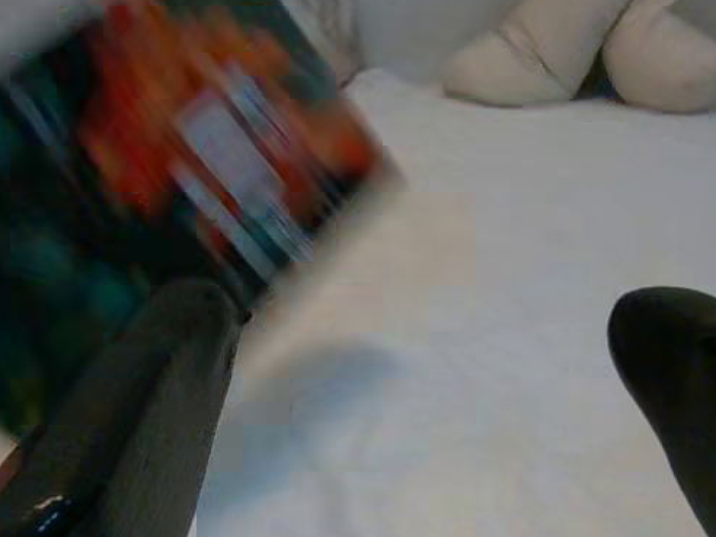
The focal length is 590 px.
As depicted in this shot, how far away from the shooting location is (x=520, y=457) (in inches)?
12.45

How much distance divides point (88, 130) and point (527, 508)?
0.258 meters

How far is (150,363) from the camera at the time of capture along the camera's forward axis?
0.239 feet

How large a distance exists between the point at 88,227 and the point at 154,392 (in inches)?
7.17

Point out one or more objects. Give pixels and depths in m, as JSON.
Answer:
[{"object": "book", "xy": [136, 189], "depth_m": 0.237}]

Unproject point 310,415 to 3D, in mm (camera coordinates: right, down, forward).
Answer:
(-28, 86, 351)

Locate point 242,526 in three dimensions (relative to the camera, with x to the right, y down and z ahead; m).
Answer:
(-0.055, 0.122, 0.286)

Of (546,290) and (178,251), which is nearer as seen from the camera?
(178,251)

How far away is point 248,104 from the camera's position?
0.840 feet

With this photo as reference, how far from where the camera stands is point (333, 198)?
0.279 meters

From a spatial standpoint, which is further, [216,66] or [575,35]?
[575,35]

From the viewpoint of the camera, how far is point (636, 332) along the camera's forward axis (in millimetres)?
93

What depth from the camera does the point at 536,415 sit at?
34.5cm

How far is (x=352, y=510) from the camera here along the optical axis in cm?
29.1

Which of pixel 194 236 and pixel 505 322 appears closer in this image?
pixel 194 236

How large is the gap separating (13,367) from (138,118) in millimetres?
104

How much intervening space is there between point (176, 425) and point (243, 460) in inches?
10.31

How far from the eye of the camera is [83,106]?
229 millimetres
